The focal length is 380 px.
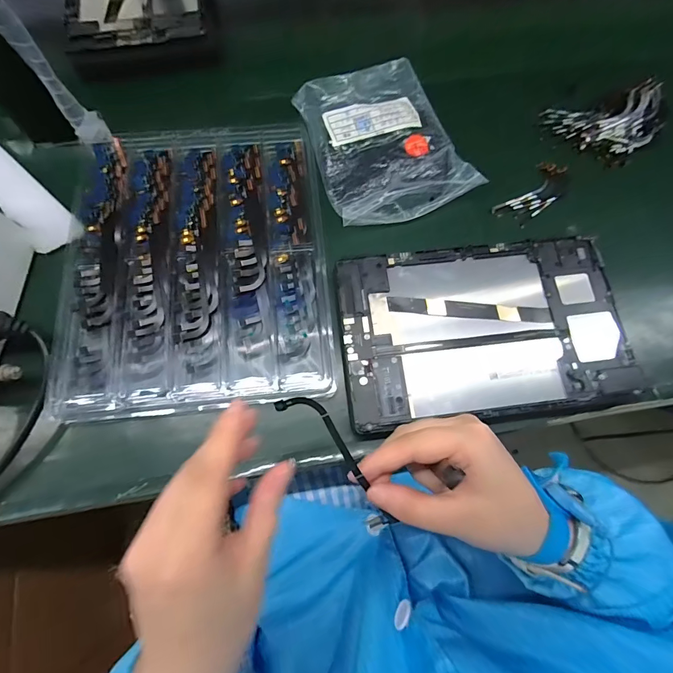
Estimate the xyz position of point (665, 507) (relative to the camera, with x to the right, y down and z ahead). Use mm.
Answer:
(923, 480, 1015)

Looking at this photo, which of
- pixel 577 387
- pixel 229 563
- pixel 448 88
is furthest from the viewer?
pixel 448 88

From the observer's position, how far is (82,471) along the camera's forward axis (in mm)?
306

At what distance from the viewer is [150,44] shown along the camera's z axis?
42.2cm

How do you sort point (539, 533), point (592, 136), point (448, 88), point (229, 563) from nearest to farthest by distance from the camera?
1. point (229, 563)
2. point (539, 533)
3. point (592, 136)
4. point (448, 88)

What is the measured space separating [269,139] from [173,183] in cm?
10.5

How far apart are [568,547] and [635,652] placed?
5.8 cm

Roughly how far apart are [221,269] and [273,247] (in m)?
0.052

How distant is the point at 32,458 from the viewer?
0.320 m

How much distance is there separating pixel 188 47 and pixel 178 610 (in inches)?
21.77

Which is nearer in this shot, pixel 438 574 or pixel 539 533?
pixel 539 533

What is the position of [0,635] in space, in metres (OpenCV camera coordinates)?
(-0.502, 0.448, 0.587)

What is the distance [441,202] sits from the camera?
14.27 inches

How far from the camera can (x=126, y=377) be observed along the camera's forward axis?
316mm

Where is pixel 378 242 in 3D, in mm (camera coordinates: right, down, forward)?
(42, -92, 366)

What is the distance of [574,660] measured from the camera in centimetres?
21.2

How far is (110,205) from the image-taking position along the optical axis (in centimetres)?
35.2

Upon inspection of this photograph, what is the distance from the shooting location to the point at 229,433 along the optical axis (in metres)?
0.183

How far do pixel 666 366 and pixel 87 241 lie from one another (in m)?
0.532

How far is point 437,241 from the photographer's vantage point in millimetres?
375

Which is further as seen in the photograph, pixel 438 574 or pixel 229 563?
pixel 438 574

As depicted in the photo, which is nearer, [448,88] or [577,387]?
[577,387]
